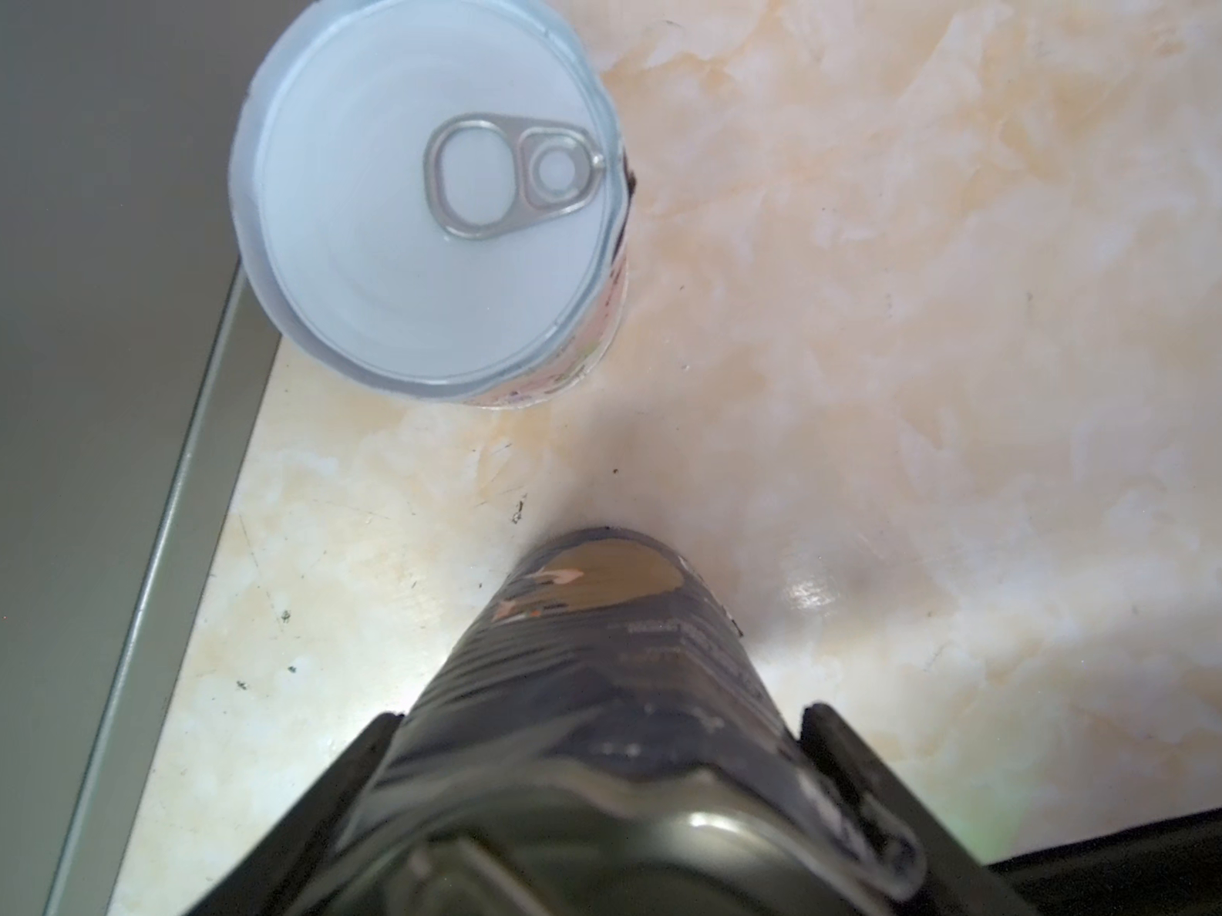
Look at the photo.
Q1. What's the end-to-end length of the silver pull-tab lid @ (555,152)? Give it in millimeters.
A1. 33 millimeters

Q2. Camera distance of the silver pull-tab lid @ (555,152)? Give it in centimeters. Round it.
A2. 10 centimeters

